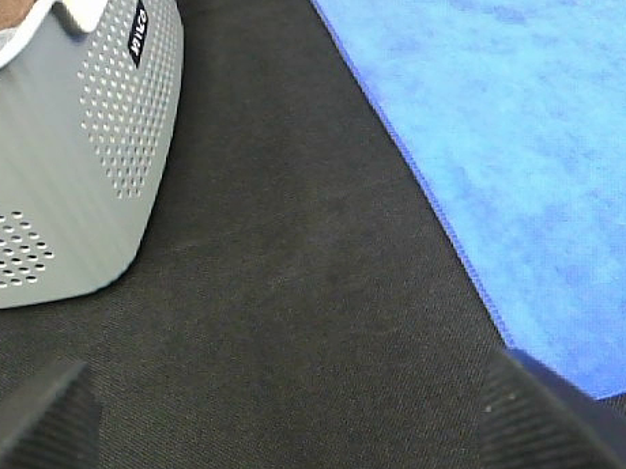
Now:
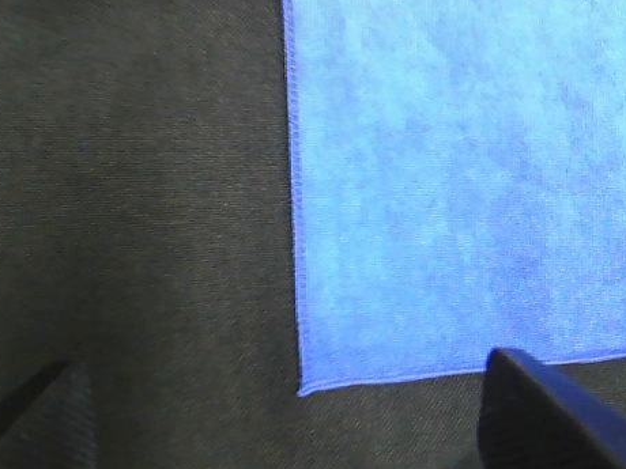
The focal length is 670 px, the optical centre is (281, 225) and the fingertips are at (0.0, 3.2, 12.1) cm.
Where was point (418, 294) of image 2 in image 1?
[619, 318]
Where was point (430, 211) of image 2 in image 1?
[597, 257]
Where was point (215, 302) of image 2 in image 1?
[445, 374]
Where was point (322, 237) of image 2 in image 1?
[511, 303]
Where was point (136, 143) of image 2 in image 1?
[350, 290]
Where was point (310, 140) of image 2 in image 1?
[472, 245]
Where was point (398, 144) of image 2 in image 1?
[544, 224]
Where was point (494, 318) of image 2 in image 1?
out of view
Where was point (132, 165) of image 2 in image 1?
[352, 304]
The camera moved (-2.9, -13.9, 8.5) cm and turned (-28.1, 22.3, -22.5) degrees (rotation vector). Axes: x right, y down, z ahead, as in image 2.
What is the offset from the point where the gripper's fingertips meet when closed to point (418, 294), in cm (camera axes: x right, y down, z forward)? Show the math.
In image 1: (619, 318)
Lens distortion: small
Without the rotation = (619, 318) rotated by (28.1, -22.3, 22.5) degrees = (346, 57)
Disparity in y = 57 − 294 = -237 px
Pixels from centre = 57 − 225 = -168 px
Depth = (focal length × move down − pixels from centre × move ahead) ÷ disparity = (670 × (-13.9) − (-168) × 8.5) ÷ (-237) = (-9313 − (-1428)) ÷ (-237) = -7885 ÷ (-237) = 33.3 cm
Right of the camera = (x − centre x) × depth ÷ focal length = (418 − 281) × 33.3 ÷ 670 = 6.8 cm
Down from the camera = (y − centre y) × depth ÷ focal length = (294 − 225) × 33.3 ÷ 670 = 3.4 cm
From the fingertips = (right, down, depth) − fingertips = (6.8, 3.4, 33.3) − (0.0, 3.2, 12.1) = (6.8, 0.2, 21.2) cm
Between the fingers? no
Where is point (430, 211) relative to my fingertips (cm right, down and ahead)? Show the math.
In image 1: (597, 257)
Lens distortion: small
Without the rotation = (597, 257) rotated by (28.1, -22.3, 22.5) degrees = (357, -4)
Disparity in y = -4 − 211 = -215 px
Pixels from centre = -4 − 225 = -229 px
Depth = (focal length × move down − pixels from centre × move ahead) ÷ disparity = (670 × (-13.9) − (-229) × 8.5) ÷ (-215) = (-9313 − (-1946.5)) ÷ (-215) = -7366.5 ÷ (-215) = 34.3 cm
Right of the camera = (x − centre x) × depth ÷ focal length = (430 − 281) × 34.3 ÷ 670 = 7.6 cm
Down from the camera = (y − centre y) × depth ÷ focal length = (211 − 225) × 34.3 ÷ 670 = -0.7 cm
From the fingertips = (right, down, depth) − fingertips = (7.6, -0.7, 34.3) − (0.0, 3.2, 12.1) = (7.6, -3.9, 22.2) cm
Between the fingers? no
